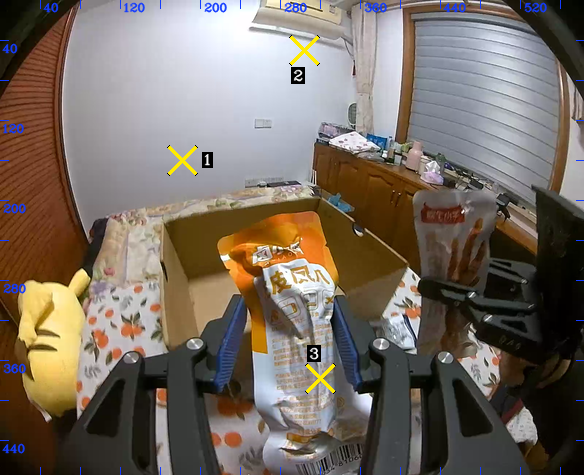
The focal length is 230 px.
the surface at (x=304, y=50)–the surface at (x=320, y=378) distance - 96in
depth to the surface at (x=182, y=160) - 68in
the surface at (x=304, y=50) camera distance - 62in
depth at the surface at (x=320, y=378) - 4in
